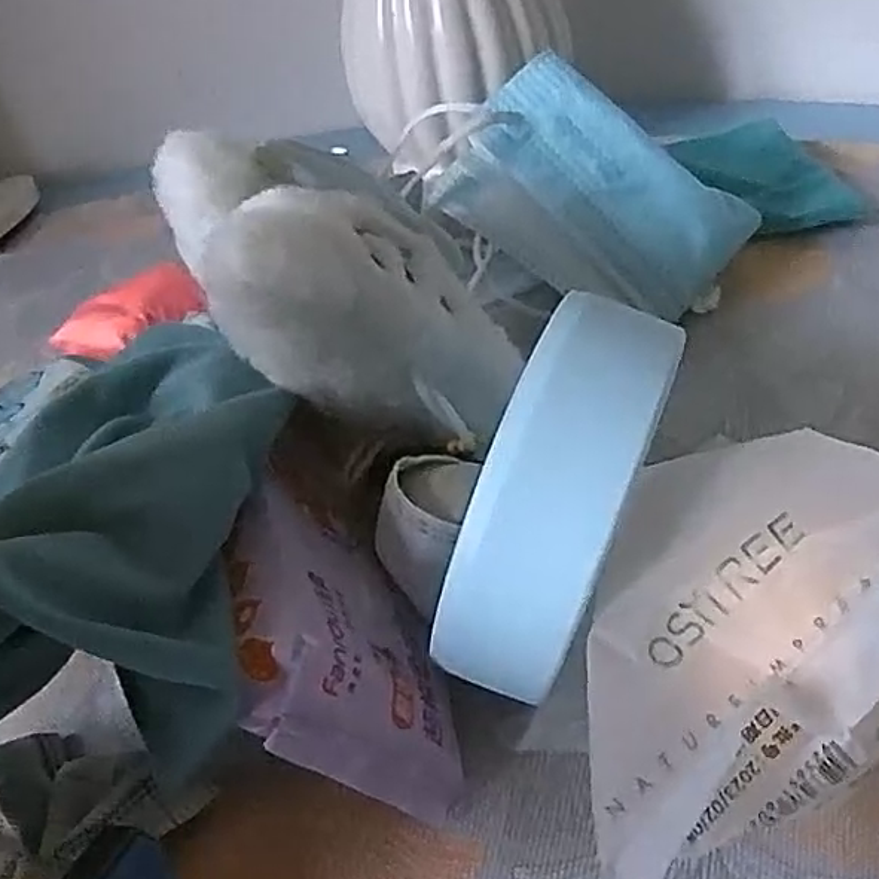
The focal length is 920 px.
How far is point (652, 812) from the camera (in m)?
0.131
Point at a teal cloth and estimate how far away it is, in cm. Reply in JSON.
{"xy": [97, 533], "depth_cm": 12.9}
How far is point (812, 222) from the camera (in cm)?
28.1
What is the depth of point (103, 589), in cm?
12.5
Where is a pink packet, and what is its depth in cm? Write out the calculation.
Position in the image: (345, 695)
Edge pixels: (251, 498), (385, 802)
Apparent size = √((385 - 251)² + (802 - 498)²) = 332 px
Physical size ≈ 5.4 cm
Distance = focal length · physical size / apparent size = 920 · 5.4 / 332 = 15.0 cm
